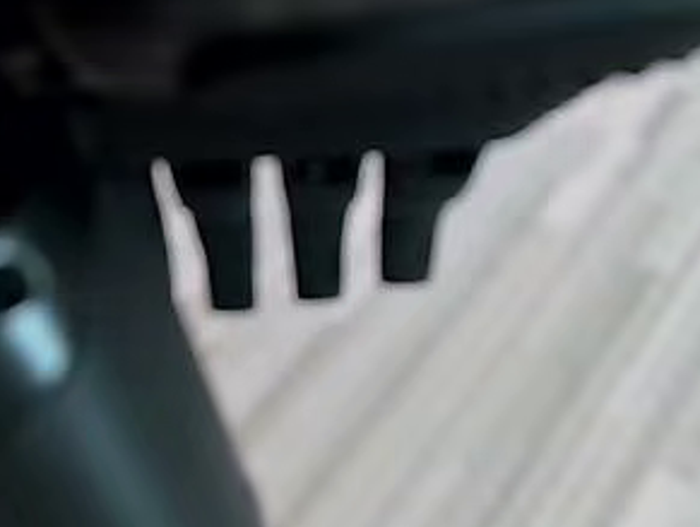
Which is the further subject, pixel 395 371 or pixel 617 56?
pixel 395 371

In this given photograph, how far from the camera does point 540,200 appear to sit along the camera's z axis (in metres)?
0.819

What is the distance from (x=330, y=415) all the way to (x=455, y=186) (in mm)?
615

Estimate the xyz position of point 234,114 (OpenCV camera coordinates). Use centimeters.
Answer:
(-1.0, -1.3, 6.3)

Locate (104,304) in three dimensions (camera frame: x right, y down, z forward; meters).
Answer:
(-0.021, 0.003, 0.061)

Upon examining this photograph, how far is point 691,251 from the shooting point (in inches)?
30.55

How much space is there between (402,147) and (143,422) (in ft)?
0.115

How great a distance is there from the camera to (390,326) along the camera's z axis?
2.454ft

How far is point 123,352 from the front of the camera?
62 mm

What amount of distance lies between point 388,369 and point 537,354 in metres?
0.146

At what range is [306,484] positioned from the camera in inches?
26.09

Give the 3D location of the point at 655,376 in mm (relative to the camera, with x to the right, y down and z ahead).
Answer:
(288, 108, 704)

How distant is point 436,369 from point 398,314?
0.237ft

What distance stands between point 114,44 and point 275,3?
13 millimetres

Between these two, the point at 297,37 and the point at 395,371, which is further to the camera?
the point at 395,371

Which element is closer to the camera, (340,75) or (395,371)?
(340,75)

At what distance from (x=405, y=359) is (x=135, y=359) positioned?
673mm

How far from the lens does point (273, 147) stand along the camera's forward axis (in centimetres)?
6.8

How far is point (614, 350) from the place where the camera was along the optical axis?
2.364 ft

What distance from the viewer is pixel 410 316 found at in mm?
754

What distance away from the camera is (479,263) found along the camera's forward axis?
0.782 metres
